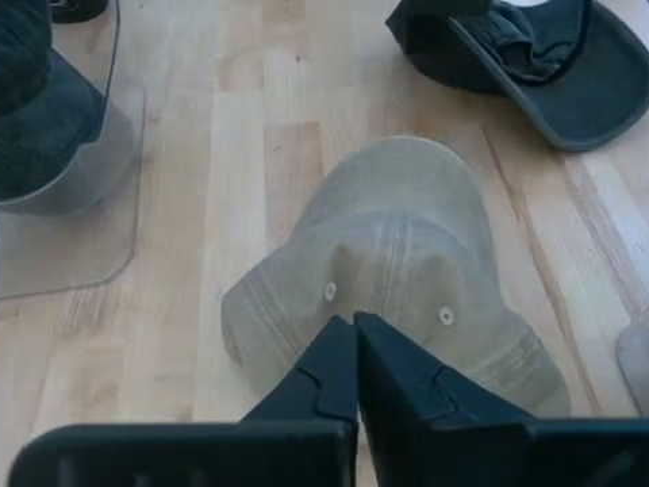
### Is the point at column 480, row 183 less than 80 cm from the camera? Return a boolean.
True

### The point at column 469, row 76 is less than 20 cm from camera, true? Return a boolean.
False

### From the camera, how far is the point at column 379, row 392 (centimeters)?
8.1 cm from the camera.

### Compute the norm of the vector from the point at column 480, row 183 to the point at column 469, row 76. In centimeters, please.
I get 11.4 cm.

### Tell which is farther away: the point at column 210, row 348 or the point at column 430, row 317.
Farther: the point at column 210, row 348

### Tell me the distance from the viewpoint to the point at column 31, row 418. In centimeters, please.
Somewhere near 24.9 cm.

